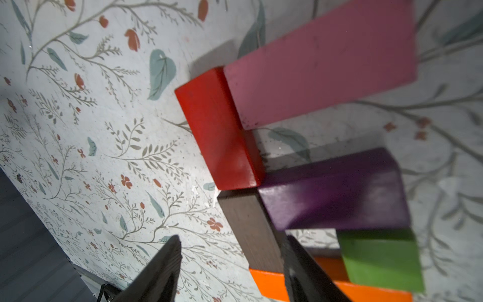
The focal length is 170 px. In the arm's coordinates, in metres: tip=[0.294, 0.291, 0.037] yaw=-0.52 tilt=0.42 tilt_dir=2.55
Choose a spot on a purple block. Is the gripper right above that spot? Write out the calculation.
Purple block: pixel (334, 188)
Going straight down, the gripper lands at: (245, 223)
Gap right in the picture ≈ 0.041 m
Gap up in the picture ≈ 0.039 m
Picture right, in the arm's axes = (cos(yaw), sin(yaw)) = (cos(-0.52), sin(-0.52)) = (0.868, -0.497)
Picture up, in the arm's axes = (-sin(yaw), cos(yaw)) = (0.497, 0.868)
Move = gap right * picture right + gap up * picture up = 0.041 * (0.868, -0.497) + 0.039 * (0.497, 0.868) = (0.055, 0.013) m
New position = tip + move = (0.294, 0.291) + (0.055, 0.013) = (0.349, 0.304) m
Length of the move = sqrt(0.055^2 + 0.013^2) = 0.057 m
Lined up (within 0.02 m)? 0.057 >= 0.02, so no
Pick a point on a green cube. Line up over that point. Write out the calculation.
Green cube: pixel (378, 258)
Going straight down, the gripper lands at: (245, 223)
Gap right in the picture ≈ 0.067 m
Gap up in the picture ≈ 0.007 m (as if seen from straight overhead; perspective puts the point's pixel below the landing spot)
Picture right, in the arm's axes = (cos(yaw), sin(yaw)) = (cos(-0.52), sin(-0.52)) = (0.868, -0.497)
Picture up, in the arm's axes = (-sin(yaw), cos(yaw)) = (0.497, 0.868)
Move = gap right * picture right + gap up * picture up = 0.067 * (0.868, -0.497) + 0.007 * (0.497, 0.868) = (0.062, -0.027) m
New position = tip + move = (0.294, 0.291) + (0.062, -0.027) = (0.356, 0.264) m
Length of the move = sqrt(0.062^2 + (-0.027)^2) = 0.068 m
Lined up before moving (within 0.02 m)? 0.068 >= 0.02, so no
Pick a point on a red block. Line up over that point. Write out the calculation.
Red block: pixel (219, 128)
Going straight down, the gripper lands at: (245, 223)
Gap right in the picture ≈ -0.016 m
Gap up in the picture ≈ 0.058 m
Picture right, in the arm's axes = (cos(yaw), sin(yaw)) = (cos(-0.52), sin(-0.52)) = (0.868, -0.497)
Picture up, in the arm's axes = (-sin(yaw), cos(yaw)) = (0.497, 0.868)
Move = gap right * picture right + gap up * picture up = -0.016 * (0.868, -0.497) + 0.058 * (0.497, 0.868) = (0.015, 0.058) m
New position = tip + move = (0.294, 0.291) + (0.015, 0.058) = (0.309, 0.349) m
Length of the move = sqrt(0.015^2 + 0.058^2) = 0.060 m
Lined up before moving (within 0.02 m)? 0.060 >= 0.02, so no
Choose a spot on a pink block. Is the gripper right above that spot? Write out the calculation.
Pink block: pixel (321, 60)
Going straight down, the gripper lands at: (245, 223)
Gap right in the picture ≈ 0.026 m
Gap up in the picture ≈ 0.087 m
Picture right, in the arm's axes = (cos(yaw), sin(yaw)) = (cos(-0.52), sin(-0.52)) = (0.868, -0.497)
Picture up, in the arm's axes = (-sin(yaw), cos(yaw)) = (0.497, 0.868)
Move = gap right * picture right + gap up * picture up = 0.026 * (0.868, -0.497) + 0.087 * (0.497, 0.868) = (0.066, 0.063) m
New position = tip + move = (0.294, 0.291) + (0.066, 0.063) = (0.360, 0.354) m
Length of the move = sqrt(0.066^2 + 0.063^2) = 0.091 m
Lined up (within 0.02 m)? 0.091 >= 0.02, so no
